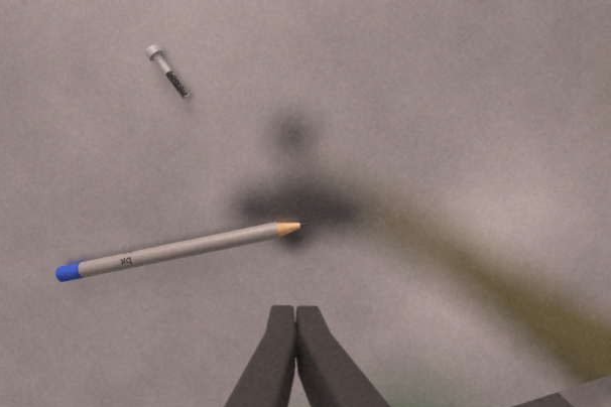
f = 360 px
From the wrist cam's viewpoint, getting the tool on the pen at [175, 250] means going up.
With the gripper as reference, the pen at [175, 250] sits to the left.
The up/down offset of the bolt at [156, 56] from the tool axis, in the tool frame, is 11 centimeters up.
